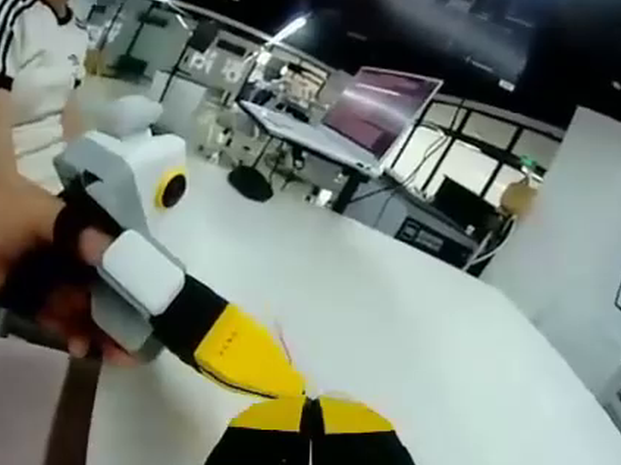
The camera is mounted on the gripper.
Query: Does the camera see the spot at pixel (557,141) at a greater distance than the spot at pixel (128,267)? Write 1 for yes and 0 for no.
Result: 1
Query: What depth does the camera see the spot at pixel (356,383) at (m)?
Result: 0.240 meters
Query: Please tell me whether the spot at pixel (303,207) or the spot at pixel (426,184) is farther from the camera.
Result: the spot at pixel (426,184)
Query: How far away does the spot at pixel (527,291) sit from the point where this was shot (m)?
Result: 2.234 meters
Query: Range to the spot at pixel (297,302) (m)?
Result: 0.309 meters
Query: Calculate the distance from the spot at pixel (356,383) to the spot at pixel (128,267). Use m.
Result: 0.208 meters
